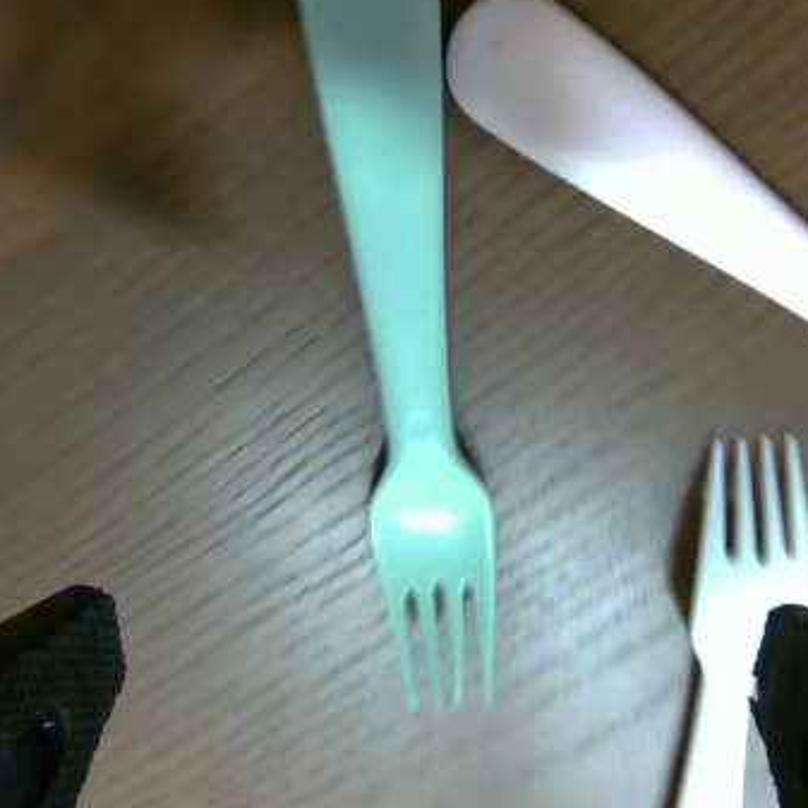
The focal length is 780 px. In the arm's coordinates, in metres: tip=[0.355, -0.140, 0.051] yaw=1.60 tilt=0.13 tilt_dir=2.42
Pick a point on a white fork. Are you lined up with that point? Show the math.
White fork: at (547, 87)
Where the gripper would land: (405, 453)
Error right in the image ≈ 0.024 m
Error up in the image ≈ 0.066 m
Image right, in the arm's axes = (cos(yaw), sin(yaw)) = (cos(1.60), sin(1.60)) = (-0.029, 1.000)
Image up, in the arm's axes = (-sin(yaw), cos(yaw)) = (-1.000, -0.029)
Move = error right × image right + error up × image up = 0.024 × (-0.029, 1.000) + 0.066 × (-1.000, -0.029) = (-0.067, 0.022) m
New position = tip + move = (0.355, -0.140) + (-0.067, 0.022) = (0.288, -0.118) m
Distance to move = √((-0.067)² + 0.022²) = 0.071 m
Lined up (within 0.02 m)? 0.071 ≥ 0.02, so no
